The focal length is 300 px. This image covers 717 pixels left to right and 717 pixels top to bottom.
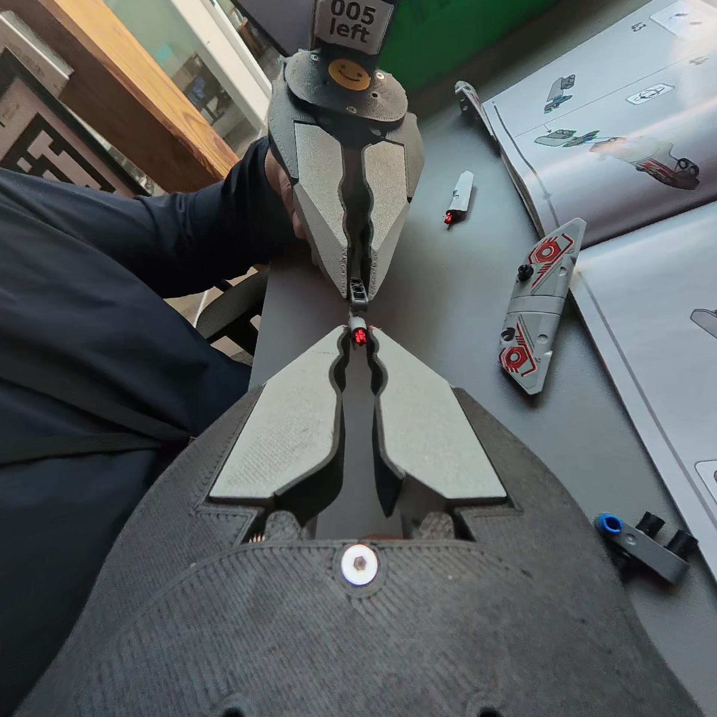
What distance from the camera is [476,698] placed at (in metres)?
0.04

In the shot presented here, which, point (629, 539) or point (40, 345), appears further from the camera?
point (40, 345)

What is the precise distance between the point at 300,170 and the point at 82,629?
0.18 m

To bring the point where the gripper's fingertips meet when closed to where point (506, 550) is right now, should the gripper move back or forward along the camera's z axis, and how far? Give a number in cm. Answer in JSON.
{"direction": "back", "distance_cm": 9.7}

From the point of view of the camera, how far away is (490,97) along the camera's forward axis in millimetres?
262

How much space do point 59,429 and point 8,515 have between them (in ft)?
0.20

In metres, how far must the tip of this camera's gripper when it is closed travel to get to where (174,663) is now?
0.13

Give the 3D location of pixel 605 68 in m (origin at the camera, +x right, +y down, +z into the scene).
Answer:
(0.166, -0.194, 0.202)

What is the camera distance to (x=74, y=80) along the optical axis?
2.198ft

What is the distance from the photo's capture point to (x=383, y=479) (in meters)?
0.08

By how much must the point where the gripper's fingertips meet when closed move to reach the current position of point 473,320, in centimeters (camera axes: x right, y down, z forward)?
(6.7, -0.8, 2.2)

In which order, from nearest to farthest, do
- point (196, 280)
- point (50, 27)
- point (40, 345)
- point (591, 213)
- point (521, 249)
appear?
point (591, 213) < point (521, 249) < point (40, 345) < point (196, 280) < point (50, 27)

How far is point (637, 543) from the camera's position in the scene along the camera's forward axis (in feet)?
0.32

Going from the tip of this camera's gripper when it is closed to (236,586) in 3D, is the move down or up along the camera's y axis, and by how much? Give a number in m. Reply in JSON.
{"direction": "down", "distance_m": 0.050}

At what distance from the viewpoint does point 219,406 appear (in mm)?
335

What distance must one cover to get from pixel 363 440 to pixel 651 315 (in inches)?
5.73

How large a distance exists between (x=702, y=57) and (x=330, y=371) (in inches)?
10.54

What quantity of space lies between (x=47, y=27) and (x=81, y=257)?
29.34 inches

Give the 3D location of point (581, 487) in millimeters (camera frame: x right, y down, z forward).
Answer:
(87, 50, 117)

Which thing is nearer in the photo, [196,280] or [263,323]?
[263,323]

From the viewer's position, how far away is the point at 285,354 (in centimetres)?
25.3

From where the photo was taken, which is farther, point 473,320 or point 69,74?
point 69,74

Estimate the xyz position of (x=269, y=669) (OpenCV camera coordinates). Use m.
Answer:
(-0.012, 0.041, 0.039)

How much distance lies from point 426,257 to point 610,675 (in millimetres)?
212

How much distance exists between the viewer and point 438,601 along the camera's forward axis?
0.150 feet

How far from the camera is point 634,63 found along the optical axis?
0.626 feet

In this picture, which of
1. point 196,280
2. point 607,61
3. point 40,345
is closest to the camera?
point 607,61
